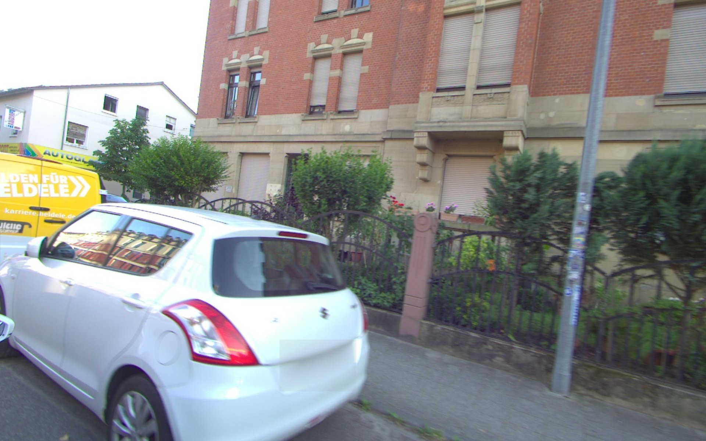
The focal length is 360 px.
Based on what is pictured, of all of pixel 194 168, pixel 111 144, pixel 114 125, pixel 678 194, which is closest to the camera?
pixel 678 194

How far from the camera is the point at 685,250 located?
12.3 feet

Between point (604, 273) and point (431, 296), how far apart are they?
2.24m

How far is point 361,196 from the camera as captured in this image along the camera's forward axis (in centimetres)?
574

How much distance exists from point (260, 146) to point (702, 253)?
46.0 ft

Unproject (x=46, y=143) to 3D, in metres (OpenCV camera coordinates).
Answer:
(-22.82, -6.18, 26.93)

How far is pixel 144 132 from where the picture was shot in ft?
92.2

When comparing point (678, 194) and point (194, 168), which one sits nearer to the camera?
point (678, 194)

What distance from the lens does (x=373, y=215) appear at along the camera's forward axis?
5.95m

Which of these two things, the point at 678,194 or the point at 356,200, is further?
the point at 356,200

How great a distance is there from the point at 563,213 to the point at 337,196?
3.22 meters

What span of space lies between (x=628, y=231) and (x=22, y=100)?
36.8 m

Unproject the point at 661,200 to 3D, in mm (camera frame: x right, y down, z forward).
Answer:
(3150, -300, 3722)

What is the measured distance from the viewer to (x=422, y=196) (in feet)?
36.2

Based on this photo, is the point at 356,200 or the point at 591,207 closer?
the point at 591,207

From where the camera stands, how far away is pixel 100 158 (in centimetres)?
2745

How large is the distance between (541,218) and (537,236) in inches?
8.7

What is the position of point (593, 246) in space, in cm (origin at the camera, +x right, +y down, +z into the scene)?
(257, 16, 391)

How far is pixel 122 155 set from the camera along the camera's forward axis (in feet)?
87.5

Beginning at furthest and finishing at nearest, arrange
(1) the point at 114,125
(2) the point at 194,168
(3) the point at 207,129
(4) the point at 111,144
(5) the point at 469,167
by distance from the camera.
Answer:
(1) the point at 114,125, (4) the point at 111,144, (3) the point at 207,129, (5) the point at 469,167, (2) the point at 194,168

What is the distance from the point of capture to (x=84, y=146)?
2920 centimetres

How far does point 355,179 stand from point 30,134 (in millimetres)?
31318

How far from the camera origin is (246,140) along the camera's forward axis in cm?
1530
